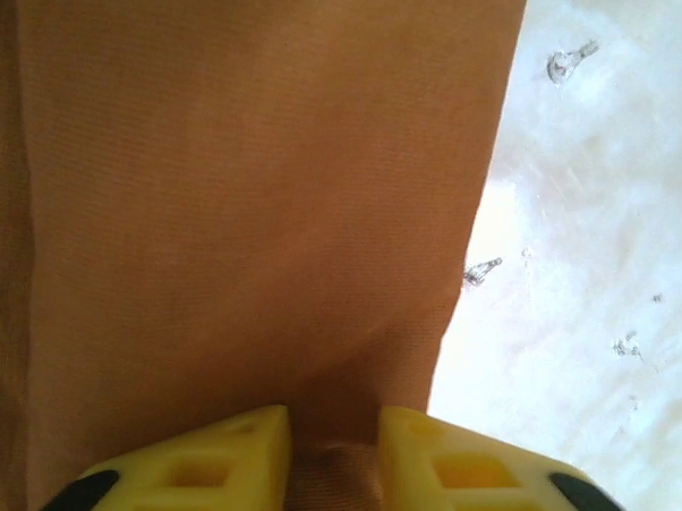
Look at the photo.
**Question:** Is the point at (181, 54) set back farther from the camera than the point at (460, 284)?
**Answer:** no

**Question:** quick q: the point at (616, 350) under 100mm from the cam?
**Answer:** no

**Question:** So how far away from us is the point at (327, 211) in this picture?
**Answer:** Looks like 91mm.

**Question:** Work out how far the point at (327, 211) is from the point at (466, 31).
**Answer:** I'd say 47mm.

